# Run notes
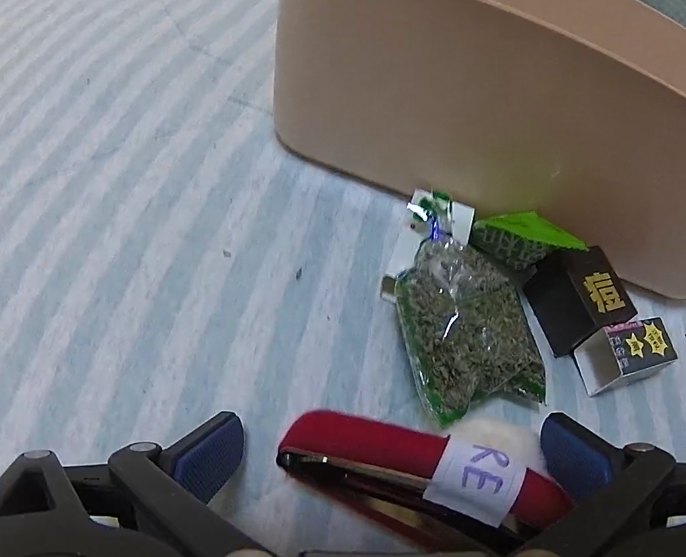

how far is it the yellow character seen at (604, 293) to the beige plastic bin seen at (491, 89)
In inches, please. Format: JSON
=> {"result_in": 4.0}
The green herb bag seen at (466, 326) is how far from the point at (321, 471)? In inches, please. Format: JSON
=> {"result_in": 3.0}
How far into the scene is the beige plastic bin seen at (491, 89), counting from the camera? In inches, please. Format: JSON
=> {"result_in": 7.2}
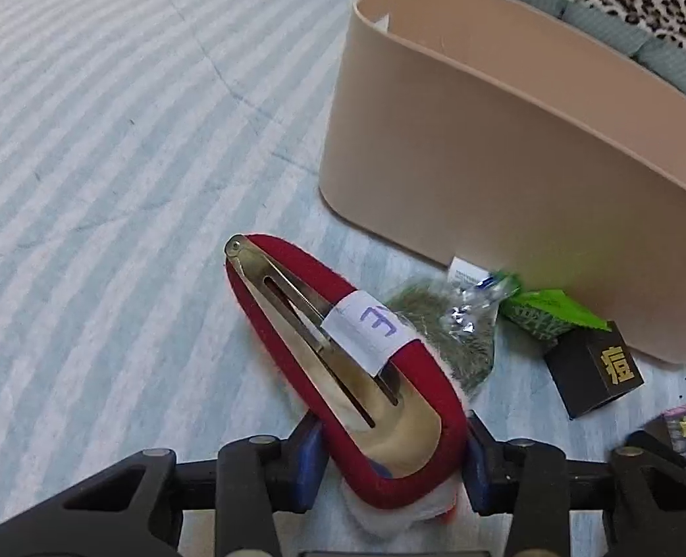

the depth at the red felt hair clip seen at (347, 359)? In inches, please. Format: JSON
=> {"result_in": 5.5}
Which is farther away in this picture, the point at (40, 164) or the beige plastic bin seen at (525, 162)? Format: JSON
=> {"result": "point at (40, 164)"}
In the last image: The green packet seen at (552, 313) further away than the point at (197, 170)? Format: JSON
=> {"result": false}
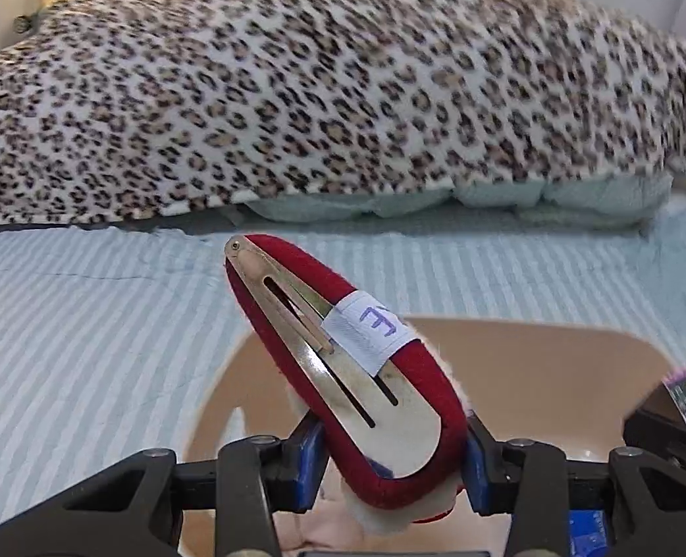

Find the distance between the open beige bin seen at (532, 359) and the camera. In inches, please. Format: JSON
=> {"result_in": 13.1}
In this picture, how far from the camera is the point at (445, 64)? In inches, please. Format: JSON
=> {"result_in": 22.4}
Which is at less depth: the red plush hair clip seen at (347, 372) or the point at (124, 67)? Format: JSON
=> {"result": "red plush hair clip seen at (347, 372)"}
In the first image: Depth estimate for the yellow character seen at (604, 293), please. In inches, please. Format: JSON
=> {"result_in": 7.7}
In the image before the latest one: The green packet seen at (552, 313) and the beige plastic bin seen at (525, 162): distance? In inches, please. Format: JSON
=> {"result_in": 2.9}
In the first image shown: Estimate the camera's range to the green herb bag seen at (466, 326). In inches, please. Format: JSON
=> {"result_in": 7.0}
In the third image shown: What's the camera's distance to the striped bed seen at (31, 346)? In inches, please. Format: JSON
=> {"result_in": 17.4}
